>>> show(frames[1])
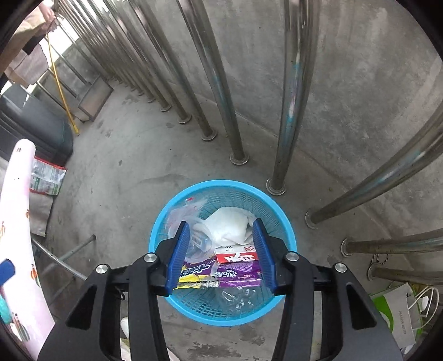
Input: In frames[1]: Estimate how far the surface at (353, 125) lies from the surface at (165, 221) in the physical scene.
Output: 16.4 in
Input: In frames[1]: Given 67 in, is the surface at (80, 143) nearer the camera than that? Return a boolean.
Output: True
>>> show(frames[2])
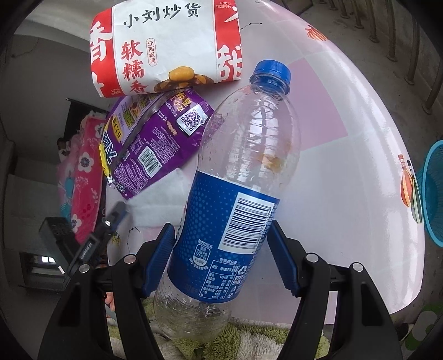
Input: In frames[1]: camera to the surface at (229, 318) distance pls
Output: 8.2 in
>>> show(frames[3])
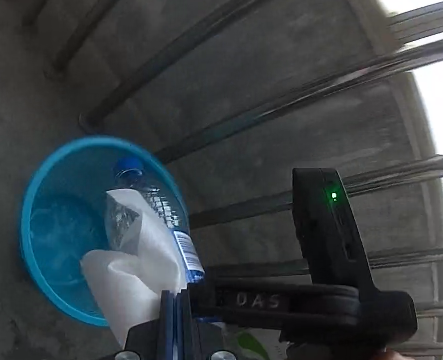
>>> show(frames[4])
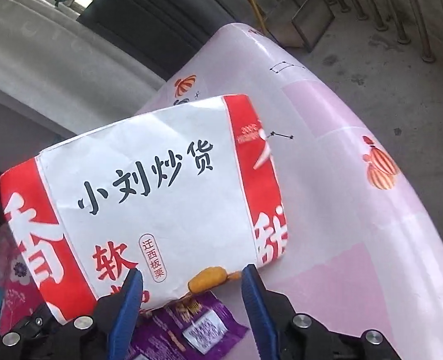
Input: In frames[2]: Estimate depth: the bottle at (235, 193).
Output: 3.1 in
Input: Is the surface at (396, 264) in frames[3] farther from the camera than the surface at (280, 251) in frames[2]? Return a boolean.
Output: True
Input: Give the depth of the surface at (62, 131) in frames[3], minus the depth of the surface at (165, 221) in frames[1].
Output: 10.8 in
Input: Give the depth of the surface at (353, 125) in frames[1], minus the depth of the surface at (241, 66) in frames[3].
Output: -11.1 in
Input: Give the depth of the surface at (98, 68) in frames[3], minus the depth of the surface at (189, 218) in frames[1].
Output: 13.9 in
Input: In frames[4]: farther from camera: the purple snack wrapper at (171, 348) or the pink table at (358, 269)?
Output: The purple snack wrapper
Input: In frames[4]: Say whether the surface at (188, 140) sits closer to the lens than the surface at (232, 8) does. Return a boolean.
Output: True
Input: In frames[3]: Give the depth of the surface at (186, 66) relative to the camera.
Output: 23.0 in
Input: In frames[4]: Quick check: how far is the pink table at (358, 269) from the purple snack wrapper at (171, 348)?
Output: 6.3 in
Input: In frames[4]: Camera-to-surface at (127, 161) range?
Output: 5.1 in
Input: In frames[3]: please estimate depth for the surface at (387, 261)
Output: 20.5 in
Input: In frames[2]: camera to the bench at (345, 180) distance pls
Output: 3.5 in
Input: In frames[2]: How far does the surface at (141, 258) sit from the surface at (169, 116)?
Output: 4.9 in
